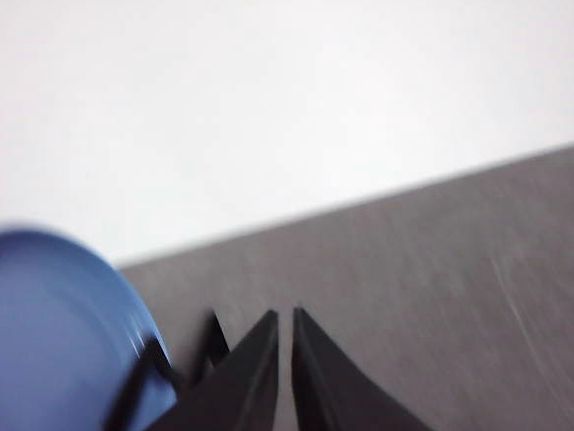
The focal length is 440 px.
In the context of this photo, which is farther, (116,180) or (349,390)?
(116,180)

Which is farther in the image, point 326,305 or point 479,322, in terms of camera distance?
point 326,305

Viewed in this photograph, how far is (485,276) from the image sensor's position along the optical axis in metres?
0.434

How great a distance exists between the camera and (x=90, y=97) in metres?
0.627

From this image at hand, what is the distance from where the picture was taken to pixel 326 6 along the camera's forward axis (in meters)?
0.593

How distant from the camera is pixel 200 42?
0.605 meters

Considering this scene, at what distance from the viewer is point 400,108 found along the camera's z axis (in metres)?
0.670

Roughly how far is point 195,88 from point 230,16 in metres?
0.109

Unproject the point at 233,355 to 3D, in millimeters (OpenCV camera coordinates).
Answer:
(-11, 30, 94)

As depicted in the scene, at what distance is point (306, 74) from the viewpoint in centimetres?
64.0

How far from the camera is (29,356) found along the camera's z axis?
0.934ft

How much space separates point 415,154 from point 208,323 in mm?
436

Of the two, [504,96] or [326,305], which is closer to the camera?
[326,305]

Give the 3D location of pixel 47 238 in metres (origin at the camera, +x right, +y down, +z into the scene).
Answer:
(-0.175, 0.017, 0.327)

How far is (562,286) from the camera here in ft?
1.278

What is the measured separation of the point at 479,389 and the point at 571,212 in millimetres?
318

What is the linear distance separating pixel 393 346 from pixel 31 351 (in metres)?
0.271
